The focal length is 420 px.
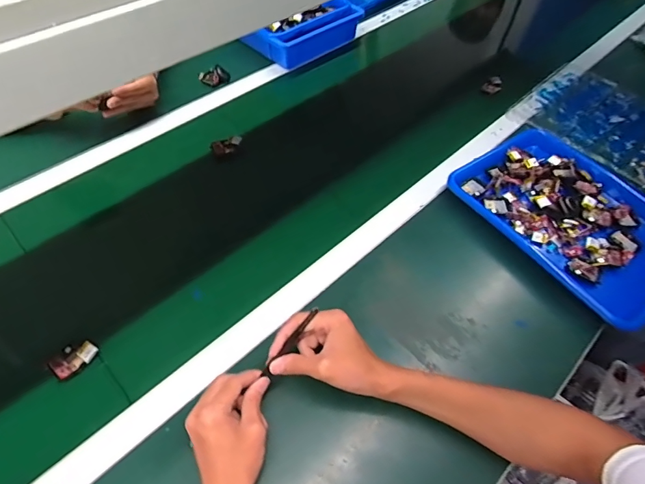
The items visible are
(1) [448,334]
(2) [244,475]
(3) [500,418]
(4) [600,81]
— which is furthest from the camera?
(4) [600,81]

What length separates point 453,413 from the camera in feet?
1.492

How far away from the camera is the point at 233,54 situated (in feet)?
2.976

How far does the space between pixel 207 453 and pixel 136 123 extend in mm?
637

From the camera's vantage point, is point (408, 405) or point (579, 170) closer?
point (408, 405)

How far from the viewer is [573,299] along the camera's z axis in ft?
1.967

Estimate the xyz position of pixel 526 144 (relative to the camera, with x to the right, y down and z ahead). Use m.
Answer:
(0.361, -0.174, 0.758)

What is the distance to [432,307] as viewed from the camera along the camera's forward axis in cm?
57.6

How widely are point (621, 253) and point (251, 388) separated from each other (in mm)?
557

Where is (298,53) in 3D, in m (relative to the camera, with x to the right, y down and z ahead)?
(-0.052, -0.404, 0.902)

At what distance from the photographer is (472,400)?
448 mm

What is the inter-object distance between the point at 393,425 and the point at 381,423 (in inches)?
0.52

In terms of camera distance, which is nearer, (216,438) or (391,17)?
(216,438)

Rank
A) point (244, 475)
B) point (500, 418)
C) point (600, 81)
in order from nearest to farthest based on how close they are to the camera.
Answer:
point (244, 475)
point (500, 418)
point (600, 81)

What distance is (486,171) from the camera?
28.06 inches

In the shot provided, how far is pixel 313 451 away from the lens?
1.524 feet

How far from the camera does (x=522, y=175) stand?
2.309ft

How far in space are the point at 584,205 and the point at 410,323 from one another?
36.0 cm

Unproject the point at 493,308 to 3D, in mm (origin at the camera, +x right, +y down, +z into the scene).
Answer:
(233, 91, 584)

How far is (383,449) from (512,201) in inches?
17.12

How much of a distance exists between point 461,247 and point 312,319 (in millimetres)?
293

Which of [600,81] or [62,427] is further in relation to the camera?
[600,81]

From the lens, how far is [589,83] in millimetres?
887
